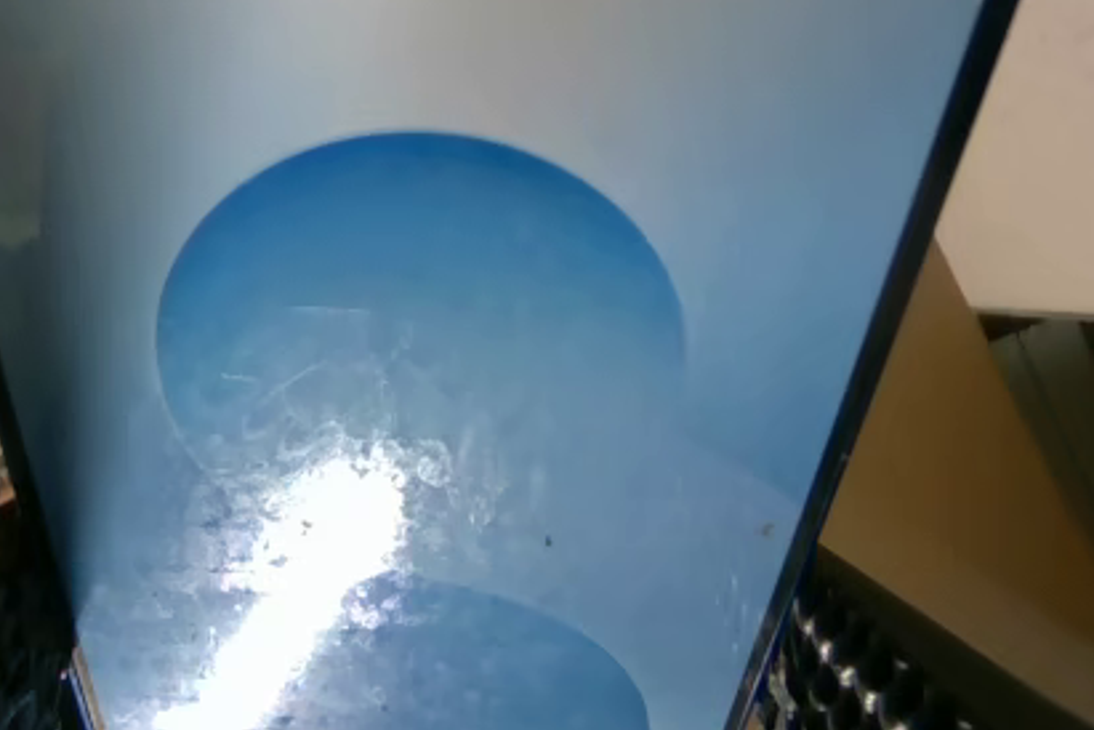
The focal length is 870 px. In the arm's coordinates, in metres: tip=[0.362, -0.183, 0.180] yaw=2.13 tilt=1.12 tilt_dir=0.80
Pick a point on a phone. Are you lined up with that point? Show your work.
Phone: pixel (445, 99)
Where the gripper would land if lowered straight down: (410, 581)
Error right in the image ≈ 0.021 m
Error up in the image ≈ 0.034 m
Image right, in the arm's axes = (cos(yaw), sin(yaw)) = (cos(2.13), sin(2.13)) = (-0.531, 0.848)
Image up, in the arm's axes = (-sin(yaw), cos(yaw)) = (-0.848, -0.531)
Move = error right × image right + error up × image up = 0.021 × (-0.531, 0.848) + 0.034 × (-0.848, -0.531) = (-0.040, 0.000) m
Goal = tip + move = (0.362, -0.183) + (-0.040, 0.000) = (0.322, -0.183) m
Length of the move = √((-0.040)² + 0.000²) = 0.040 m
Lined up (within 0.02 m)? 0.040 ≥ 0.02, so no
